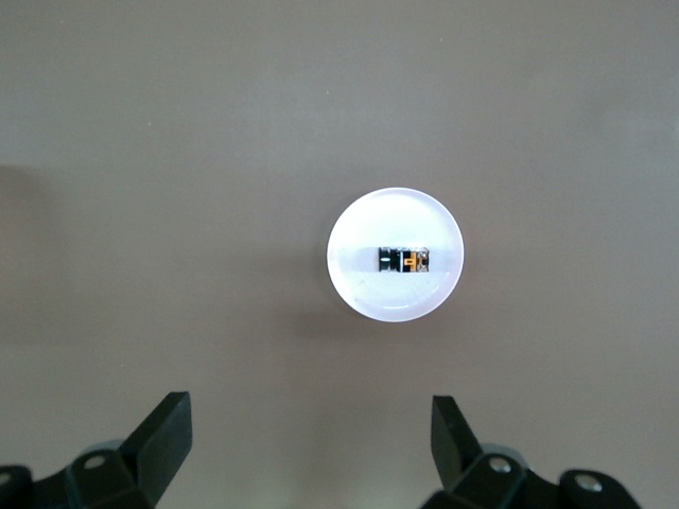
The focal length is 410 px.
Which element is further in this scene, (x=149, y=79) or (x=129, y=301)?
(x=129, y=301)

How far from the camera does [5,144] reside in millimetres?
548

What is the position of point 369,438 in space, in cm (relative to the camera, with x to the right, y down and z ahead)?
(4.2, 28.0, 62.8)

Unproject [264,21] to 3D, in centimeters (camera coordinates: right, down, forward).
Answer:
(-9.9, -30.0, 52.1)

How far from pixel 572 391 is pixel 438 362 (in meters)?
0.210

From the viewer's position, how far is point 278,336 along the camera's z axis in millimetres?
599

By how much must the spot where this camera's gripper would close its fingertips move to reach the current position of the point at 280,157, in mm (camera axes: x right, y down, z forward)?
(-72, -193, 388)

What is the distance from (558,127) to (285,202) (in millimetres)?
379

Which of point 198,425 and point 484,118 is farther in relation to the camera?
point 198,425

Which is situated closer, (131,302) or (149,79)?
(149,79)

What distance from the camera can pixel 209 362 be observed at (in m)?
0.606

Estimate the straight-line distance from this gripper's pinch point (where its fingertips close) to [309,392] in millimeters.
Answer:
476

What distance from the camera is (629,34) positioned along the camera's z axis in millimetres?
523

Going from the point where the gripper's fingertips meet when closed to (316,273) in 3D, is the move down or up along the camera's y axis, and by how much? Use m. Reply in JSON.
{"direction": "up", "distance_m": 0.036}

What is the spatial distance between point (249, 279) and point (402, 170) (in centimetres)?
26.1

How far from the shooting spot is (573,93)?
0.536m

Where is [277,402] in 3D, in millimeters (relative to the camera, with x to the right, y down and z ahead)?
(-98, 220, 617)

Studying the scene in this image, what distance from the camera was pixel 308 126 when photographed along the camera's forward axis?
21.45 inches

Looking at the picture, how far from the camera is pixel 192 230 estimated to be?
57.0 cm

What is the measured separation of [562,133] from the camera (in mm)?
545

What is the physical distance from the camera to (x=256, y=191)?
560 mm

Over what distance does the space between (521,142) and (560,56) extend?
11.7cm

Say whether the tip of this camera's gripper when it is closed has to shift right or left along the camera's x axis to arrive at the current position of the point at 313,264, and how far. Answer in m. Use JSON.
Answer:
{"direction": "left", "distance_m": 0.030}

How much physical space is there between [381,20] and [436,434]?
1.728 ft

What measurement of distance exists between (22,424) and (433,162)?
0.727 metres
